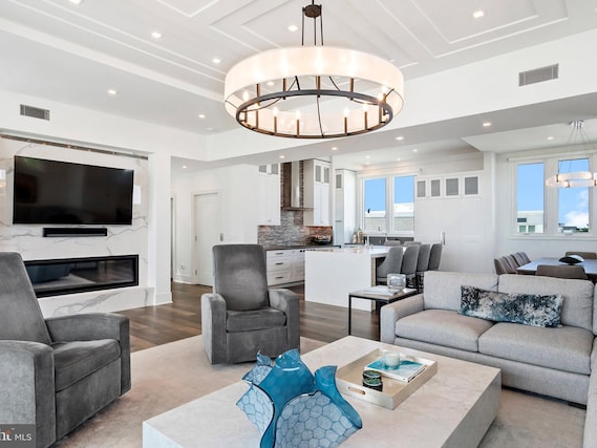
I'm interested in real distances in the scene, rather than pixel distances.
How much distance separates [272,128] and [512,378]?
264cm

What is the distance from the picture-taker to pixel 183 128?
6.42 m

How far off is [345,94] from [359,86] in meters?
2.67

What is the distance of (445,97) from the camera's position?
13.9ft

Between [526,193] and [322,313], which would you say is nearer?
[322,313]

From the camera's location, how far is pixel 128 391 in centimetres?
282

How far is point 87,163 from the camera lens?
18.2 feet

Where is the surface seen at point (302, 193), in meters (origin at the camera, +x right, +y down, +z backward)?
(0.10, -0.73, -9.16)

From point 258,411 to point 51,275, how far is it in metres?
4.81

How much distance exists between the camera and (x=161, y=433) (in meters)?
1.62

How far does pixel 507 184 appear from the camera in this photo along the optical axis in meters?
8.29

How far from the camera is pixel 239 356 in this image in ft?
11.0

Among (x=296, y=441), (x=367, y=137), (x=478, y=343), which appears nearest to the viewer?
(x=296, y=441)

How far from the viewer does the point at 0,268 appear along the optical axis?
258cm

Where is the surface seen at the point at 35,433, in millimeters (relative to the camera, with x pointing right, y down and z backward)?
(-1351, 1077, -1964)

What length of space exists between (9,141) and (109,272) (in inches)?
85.7

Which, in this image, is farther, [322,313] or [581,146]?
[581,146]

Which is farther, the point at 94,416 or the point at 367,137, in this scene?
the point at 367,137

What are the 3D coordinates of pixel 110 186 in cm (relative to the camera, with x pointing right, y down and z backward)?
(-280, -56, -571)

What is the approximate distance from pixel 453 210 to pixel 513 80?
204 inches

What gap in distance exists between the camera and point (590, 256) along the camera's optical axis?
6957mm

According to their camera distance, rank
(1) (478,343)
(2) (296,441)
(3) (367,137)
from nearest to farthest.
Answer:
(2) (296,441)
(1) (478,343)
(3) (367,137)

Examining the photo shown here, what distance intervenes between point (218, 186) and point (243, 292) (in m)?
4.22
